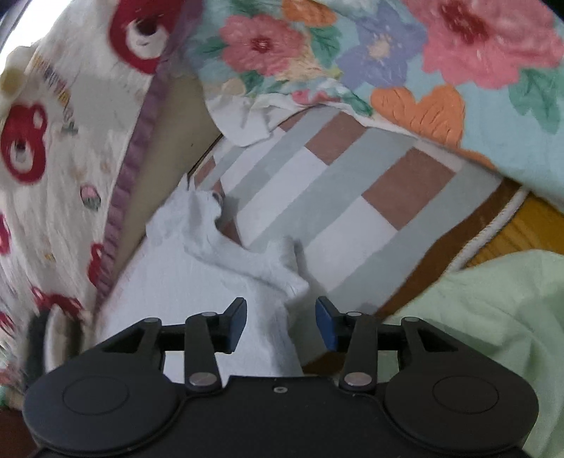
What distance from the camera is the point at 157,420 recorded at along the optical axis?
0.131 ft

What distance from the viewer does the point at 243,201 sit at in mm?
338

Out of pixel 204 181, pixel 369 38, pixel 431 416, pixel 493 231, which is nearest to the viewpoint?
pixel 431 416

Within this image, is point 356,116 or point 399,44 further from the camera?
point 356,116

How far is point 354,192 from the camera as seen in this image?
8.64 inches

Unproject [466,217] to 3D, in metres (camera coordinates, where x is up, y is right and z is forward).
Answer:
(0.019, 0.127, 0.140)

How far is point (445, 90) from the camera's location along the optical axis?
0.140m

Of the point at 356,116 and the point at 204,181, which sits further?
the point at 204,181

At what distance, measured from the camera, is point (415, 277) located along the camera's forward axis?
152 mm

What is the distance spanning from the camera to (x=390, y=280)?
0.164 metres

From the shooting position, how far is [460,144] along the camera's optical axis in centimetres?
13.9

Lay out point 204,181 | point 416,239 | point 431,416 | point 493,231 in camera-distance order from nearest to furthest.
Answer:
point 431,416 → point 493,231 → point 416,239 → point 204,181

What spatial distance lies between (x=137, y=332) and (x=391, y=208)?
185mm

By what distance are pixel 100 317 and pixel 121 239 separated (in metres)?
0.300

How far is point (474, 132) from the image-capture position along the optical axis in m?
0.125

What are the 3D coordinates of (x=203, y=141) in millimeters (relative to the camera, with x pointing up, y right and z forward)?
(237, -169, 538)

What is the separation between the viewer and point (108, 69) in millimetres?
347

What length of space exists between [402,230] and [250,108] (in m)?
0.384

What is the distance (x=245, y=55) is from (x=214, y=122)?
0.151 meters

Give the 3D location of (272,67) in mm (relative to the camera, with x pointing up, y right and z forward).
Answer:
(333, -10, 404)

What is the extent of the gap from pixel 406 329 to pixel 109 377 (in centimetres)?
9.4

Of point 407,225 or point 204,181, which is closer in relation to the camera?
point 407,225

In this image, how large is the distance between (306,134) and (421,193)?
0.184 meters
